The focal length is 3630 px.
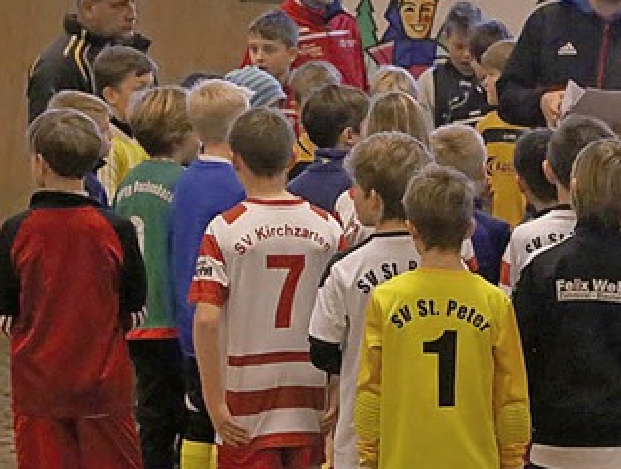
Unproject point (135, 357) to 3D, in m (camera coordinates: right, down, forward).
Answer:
(-0.61, 0.43, 12.74)

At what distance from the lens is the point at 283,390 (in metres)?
10.2

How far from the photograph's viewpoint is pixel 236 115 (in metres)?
11.6

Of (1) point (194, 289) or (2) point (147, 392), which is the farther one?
(2) point (147, 392)

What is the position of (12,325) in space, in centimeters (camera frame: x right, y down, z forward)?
(-86, 26, 1053)

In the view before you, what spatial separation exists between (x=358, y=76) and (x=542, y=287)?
23.8 ft

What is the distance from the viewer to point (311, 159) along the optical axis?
14.5 meters

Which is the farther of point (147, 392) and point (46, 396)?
point (147, 392)

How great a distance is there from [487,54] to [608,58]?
82.5 inches

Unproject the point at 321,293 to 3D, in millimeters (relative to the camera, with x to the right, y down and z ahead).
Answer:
(29, 157, 9590)

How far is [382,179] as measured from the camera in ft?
31.4

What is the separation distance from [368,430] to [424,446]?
177 mm

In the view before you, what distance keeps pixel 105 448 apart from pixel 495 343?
185 centimetres

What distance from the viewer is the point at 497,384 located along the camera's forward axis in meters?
9.00

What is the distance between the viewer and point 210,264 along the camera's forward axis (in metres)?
10.1

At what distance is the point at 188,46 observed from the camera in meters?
21.3

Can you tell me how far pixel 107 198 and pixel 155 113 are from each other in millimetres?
881

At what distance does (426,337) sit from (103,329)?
174 cm

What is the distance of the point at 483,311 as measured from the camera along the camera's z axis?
8.93 m

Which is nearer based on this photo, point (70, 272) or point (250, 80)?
point (70, 272)

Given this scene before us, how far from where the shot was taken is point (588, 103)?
1261cm
